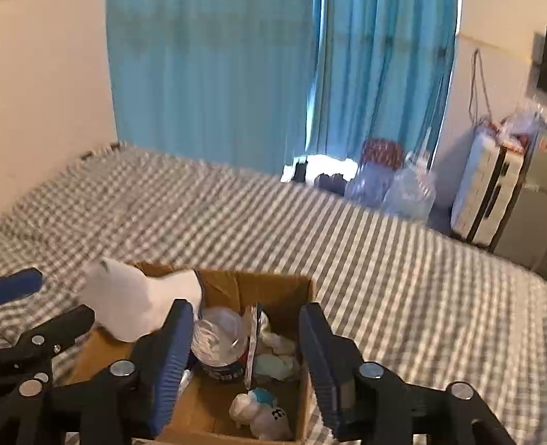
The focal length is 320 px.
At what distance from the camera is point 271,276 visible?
1.142ft

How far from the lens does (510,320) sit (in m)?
0.363

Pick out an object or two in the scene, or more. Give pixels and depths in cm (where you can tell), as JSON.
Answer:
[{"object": "small white toy", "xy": [262, 417], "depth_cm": 27.3}, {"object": "white sock", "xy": [134, 299], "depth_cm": 26.7}, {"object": "open cardboard box", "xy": [306, 293]}, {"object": "suitcase", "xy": [483, 190], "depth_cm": 144.6}, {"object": "plastic bottle", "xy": [222, 344], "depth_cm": 30.3}, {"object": "grey checked bed", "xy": [426, 272], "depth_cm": 47.2}]

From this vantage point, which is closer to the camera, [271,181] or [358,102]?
[271,181]

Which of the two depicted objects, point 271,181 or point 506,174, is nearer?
point 271,181

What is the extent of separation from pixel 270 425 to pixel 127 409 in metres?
0.257

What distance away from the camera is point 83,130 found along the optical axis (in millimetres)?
700

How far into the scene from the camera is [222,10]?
108.4 centimetres

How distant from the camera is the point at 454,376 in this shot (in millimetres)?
320

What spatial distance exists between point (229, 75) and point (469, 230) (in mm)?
1530

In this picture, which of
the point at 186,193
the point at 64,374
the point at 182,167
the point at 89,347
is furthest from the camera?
the point at 182,167

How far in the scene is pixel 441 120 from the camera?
5.932 ft

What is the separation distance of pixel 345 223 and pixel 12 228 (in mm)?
662

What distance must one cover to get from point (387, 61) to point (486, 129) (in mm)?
802

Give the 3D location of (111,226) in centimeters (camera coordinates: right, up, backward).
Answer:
(-30.8, -0.7, -54.8)

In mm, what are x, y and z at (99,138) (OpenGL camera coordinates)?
(-475, 236, -760)

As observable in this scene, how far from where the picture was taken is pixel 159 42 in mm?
899

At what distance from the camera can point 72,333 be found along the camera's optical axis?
0.138 metres
